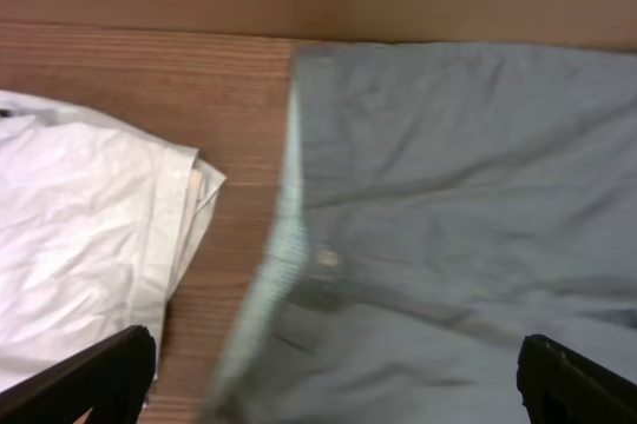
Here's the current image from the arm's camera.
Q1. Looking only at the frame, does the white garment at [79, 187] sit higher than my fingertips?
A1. Yes.

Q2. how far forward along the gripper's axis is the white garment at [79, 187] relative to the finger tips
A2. 241 mm ahead.

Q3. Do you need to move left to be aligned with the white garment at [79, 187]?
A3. yes

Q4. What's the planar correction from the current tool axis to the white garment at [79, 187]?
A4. Shift 229 mm to the left and 56 mm down.

